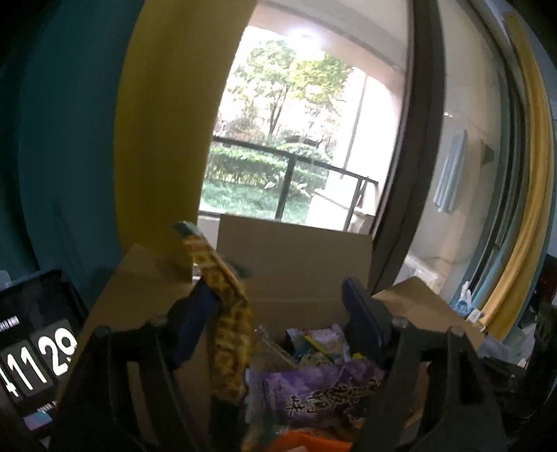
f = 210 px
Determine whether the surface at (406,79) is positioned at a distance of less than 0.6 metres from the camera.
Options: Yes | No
Yes
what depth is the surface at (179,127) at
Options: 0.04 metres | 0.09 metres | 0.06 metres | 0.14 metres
0.14 metres
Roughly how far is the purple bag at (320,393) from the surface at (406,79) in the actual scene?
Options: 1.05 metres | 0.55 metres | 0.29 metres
0.55 metres
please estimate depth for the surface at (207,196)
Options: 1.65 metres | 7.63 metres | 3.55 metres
1.65 metres
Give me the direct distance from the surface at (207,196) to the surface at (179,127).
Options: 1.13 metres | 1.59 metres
1.59 metres
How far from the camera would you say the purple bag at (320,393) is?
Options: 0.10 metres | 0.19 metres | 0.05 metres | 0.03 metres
0.19 metres
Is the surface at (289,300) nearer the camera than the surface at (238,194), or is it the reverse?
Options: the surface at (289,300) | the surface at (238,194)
the surface at (289,300)
